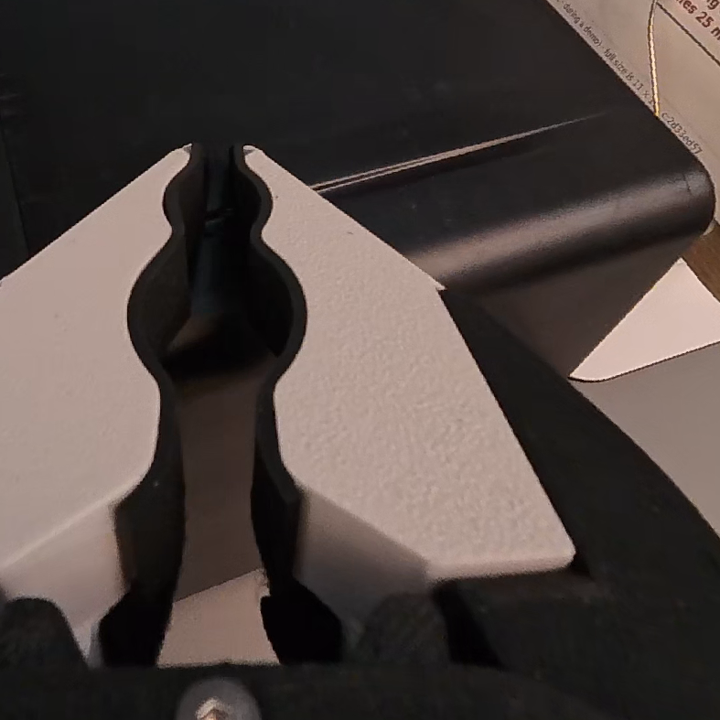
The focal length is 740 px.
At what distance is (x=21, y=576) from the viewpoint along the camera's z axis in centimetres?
6.4

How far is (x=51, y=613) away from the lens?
6.2 centimetres

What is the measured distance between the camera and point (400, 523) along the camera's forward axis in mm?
73

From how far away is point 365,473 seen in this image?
0.077 m

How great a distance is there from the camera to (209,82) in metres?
0.161

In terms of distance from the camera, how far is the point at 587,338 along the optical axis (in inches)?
8.71

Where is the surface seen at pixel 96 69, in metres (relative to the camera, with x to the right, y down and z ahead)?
(-0.062, -0.068, 0.156)

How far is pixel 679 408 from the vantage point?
1.321 feet

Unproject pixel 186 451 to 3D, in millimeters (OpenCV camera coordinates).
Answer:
(-40, 19, 164)

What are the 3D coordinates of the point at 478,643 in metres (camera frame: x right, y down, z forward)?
(0.008, 0.022, 0.068)

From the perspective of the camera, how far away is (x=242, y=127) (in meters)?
0.157

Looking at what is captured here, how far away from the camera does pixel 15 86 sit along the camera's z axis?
0.150 metres
